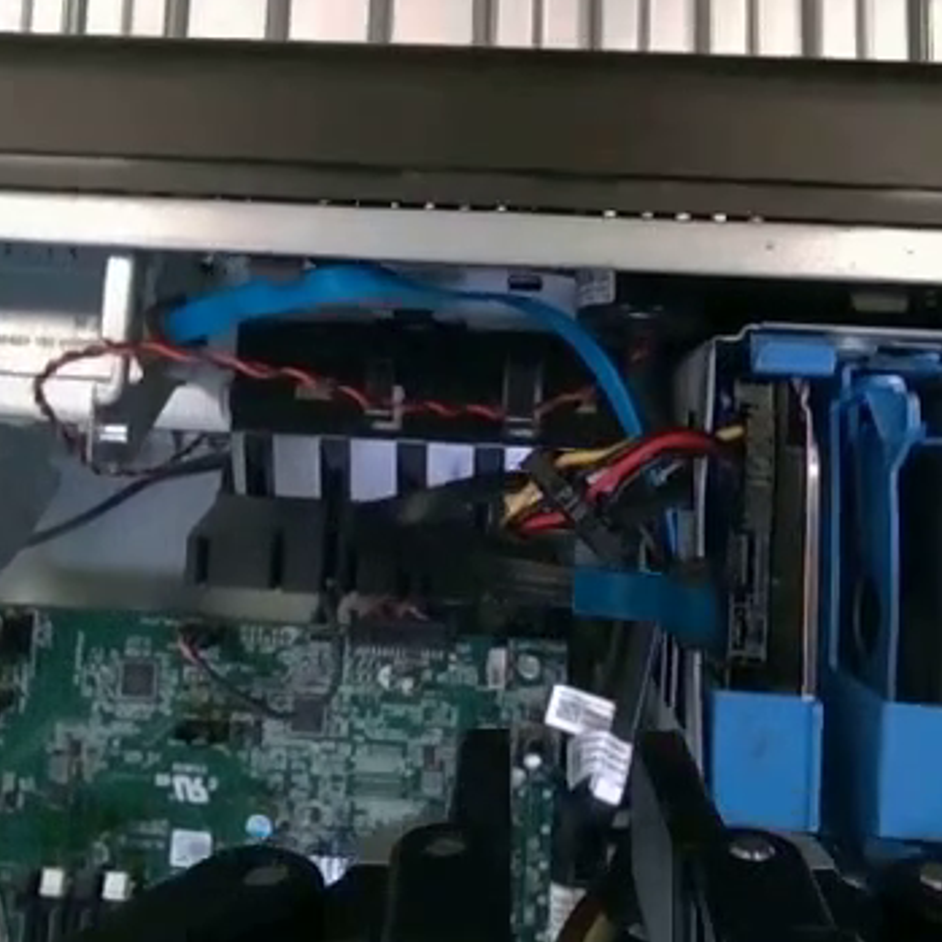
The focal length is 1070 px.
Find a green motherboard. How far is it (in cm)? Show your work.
Position in the image: (85, 743)
Edge pixels: (99, 872), (117, 614)
Size in pixels = sqrt((117 - 99)^2 + (872 - 614)^2) = 259 px
Actual size ≈ 8.4 cm
Depth = focal length * actual size / size in pixels = 1070 * 8.4 / 259 = 34.7 cm
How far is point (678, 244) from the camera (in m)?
0.21
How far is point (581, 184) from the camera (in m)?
0.21
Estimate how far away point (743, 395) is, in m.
0.23
